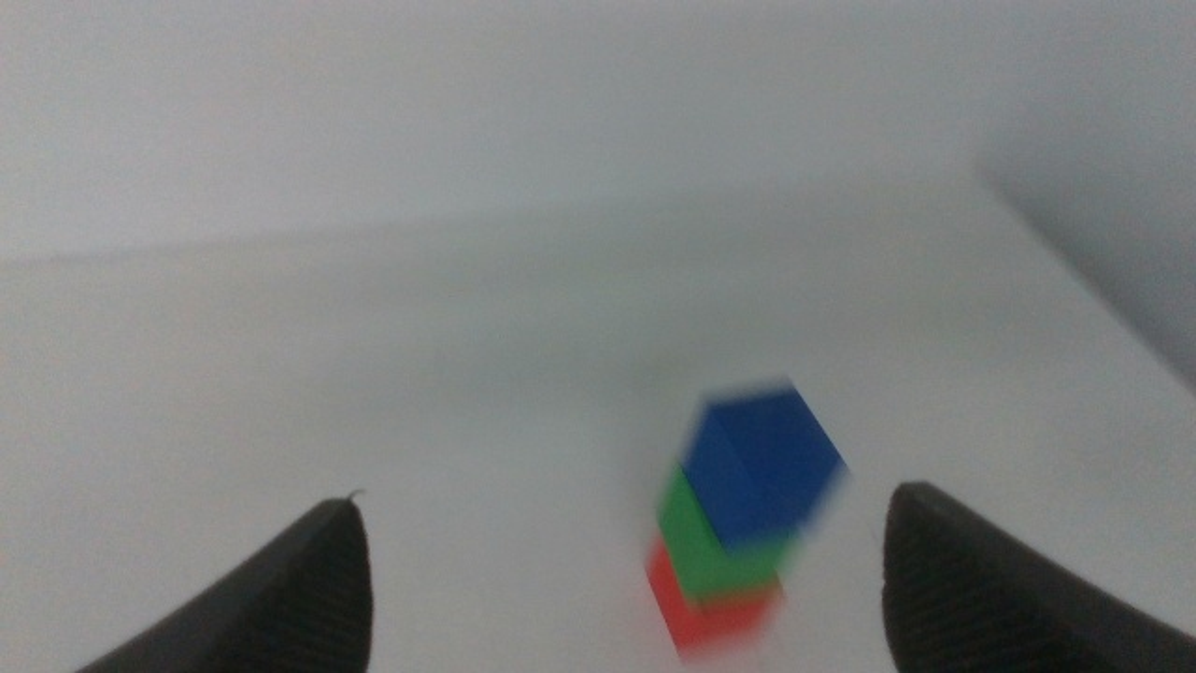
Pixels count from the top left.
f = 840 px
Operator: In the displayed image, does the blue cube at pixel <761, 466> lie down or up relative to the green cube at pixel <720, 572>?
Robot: Up
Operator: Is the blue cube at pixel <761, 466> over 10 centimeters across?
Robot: No
